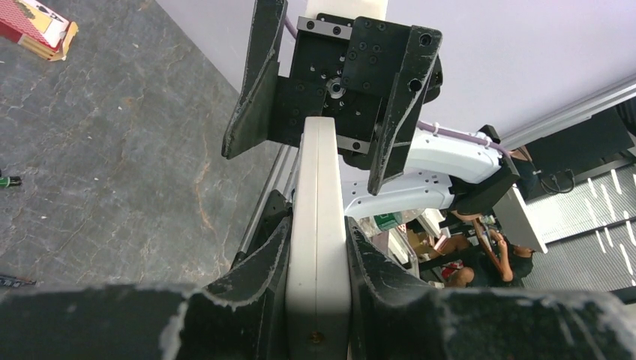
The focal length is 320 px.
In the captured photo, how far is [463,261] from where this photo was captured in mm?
3472

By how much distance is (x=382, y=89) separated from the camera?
0.763 ft

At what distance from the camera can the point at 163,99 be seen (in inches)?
20.98

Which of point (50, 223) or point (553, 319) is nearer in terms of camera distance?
point (553, 319)

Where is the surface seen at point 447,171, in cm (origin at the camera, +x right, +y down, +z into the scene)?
(17.2, -1.3, 44.9)

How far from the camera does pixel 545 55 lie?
0.649m

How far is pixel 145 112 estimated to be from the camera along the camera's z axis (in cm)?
48.8

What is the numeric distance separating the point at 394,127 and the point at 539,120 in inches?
28.20

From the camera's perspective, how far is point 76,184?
1.204 ft

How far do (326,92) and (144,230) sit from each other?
1.028 ft

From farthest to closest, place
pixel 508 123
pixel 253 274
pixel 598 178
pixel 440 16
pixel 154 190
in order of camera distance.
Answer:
1. pixel 598 178
2. pixel 508 123
3. pixel 440 16
4. pixel 154 190
5. pixel 253 274

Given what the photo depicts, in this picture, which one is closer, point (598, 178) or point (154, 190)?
point (154, 190)

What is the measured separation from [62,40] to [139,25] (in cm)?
18.4

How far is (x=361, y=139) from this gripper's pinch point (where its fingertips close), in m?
0.120

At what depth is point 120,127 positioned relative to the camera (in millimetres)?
444

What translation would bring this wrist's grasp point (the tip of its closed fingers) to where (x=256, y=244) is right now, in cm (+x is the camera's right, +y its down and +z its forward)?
(-11.3, 9.0, 40.7)

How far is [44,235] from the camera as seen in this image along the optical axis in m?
0.322

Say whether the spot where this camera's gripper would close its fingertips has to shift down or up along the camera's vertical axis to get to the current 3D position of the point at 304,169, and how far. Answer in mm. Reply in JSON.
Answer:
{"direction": "up", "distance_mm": 24}

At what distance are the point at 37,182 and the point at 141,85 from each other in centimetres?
22.9

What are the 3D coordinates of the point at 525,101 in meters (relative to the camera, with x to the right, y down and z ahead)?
(0.447, -0.176, 0.711)

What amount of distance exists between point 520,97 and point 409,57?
0.637 metres

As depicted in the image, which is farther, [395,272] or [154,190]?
[154,190]

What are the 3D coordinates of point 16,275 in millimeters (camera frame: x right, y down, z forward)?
(-279, 86, 293)

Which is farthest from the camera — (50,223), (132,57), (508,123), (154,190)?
(508,123)

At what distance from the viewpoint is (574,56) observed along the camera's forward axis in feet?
2.112

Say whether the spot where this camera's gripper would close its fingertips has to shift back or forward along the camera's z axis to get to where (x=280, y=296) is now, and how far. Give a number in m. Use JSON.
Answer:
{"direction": "back", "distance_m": 0.063}

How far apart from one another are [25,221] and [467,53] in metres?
0.747
